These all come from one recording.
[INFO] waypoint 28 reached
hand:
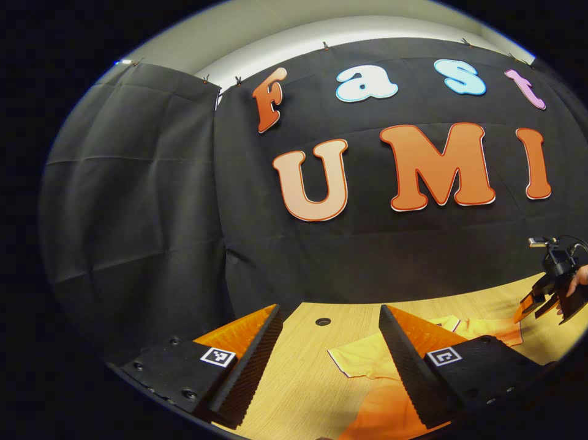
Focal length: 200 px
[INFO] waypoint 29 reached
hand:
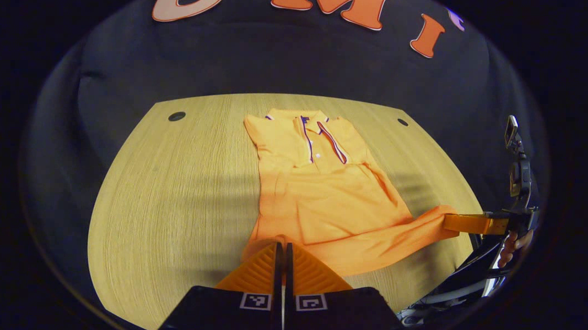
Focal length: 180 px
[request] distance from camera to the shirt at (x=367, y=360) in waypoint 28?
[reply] approx. 34.7 centimetres
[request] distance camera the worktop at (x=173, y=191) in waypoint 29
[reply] approx. 25.6 centimetres
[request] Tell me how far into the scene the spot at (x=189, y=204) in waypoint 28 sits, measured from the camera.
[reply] approx. 72.6 centimetres
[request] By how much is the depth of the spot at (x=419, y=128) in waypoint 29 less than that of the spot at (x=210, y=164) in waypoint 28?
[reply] 18.3 centimetres
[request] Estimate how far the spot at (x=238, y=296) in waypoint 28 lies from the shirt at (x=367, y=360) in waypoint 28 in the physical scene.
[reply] approx. 59.6 centimetres
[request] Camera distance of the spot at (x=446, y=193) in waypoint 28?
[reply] approx. 48.7 centimetres
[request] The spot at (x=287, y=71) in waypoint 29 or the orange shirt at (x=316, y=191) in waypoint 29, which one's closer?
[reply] the orange shirt at (x=316, y=191) in waypoint 29
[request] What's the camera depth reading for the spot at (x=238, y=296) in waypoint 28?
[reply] approx. 77.0 centimetres
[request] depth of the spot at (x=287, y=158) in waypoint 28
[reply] approx. 77.1 centimetres
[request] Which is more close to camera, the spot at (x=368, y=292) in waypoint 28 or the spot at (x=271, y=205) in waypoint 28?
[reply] the spot at (x=368, y=292) in waypoint 28
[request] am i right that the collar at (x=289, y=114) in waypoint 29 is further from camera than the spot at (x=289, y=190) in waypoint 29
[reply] yep
